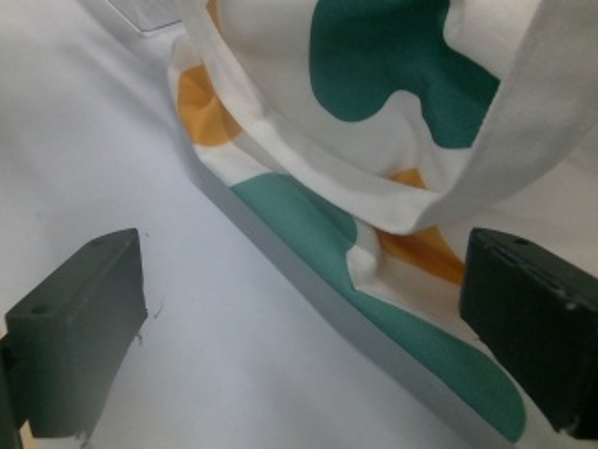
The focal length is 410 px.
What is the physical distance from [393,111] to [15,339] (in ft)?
0.626

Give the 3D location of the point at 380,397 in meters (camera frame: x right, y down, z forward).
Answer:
(0.035, 0.075, 0.179)

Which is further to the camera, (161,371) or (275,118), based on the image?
(275,118)

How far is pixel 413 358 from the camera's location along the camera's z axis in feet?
0.571

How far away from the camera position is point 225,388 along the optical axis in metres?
0.176

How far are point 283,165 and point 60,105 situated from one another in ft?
0.618

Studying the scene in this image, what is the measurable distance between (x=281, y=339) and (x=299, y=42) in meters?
0.150

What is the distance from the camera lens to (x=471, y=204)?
14.3 cm

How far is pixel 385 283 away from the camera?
0.635 ft

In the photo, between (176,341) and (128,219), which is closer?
(176,341)

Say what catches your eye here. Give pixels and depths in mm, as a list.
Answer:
- strap (514, 120): 105 mm

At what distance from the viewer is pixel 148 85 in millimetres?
306

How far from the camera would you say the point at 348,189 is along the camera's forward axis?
0.208 metres

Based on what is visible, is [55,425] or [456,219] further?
[456,219]

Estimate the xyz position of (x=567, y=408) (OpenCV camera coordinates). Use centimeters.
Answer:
(4.4, 3.0, 7.1)

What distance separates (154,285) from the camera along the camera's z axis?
0.204 metres

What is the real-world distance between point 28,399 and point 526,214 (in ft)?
0.521

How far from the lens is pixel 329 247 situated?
0.197m
